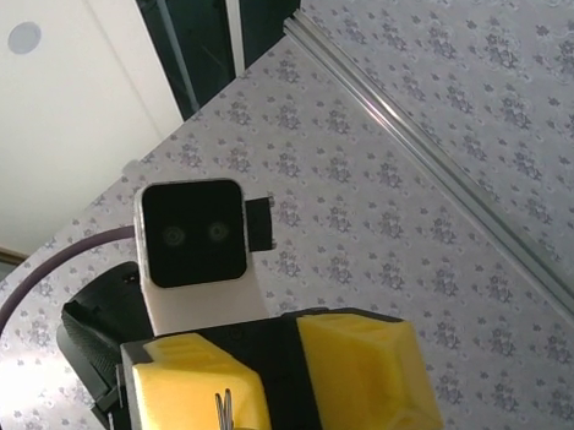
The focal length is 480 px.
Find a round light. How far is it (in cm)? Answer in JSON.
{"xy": [23, 37], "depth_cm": 184.2}
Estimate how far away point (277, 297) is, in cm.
81.3
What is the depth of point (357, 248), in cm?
81.2
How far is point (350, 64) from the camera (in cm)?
81.9
